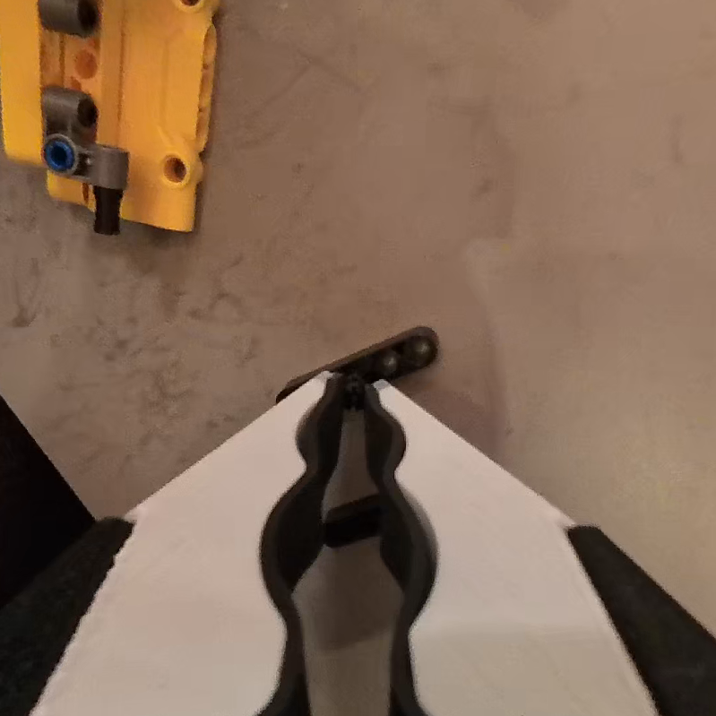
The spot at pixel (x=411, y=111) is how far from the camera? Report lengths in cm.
About 15.4 cm.
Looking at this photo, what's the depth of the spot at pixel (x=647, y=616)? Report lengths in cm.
Somewhere near 7.8 cm.
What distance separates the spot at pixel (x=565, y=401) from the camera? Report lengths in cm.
16.4 cm or so.
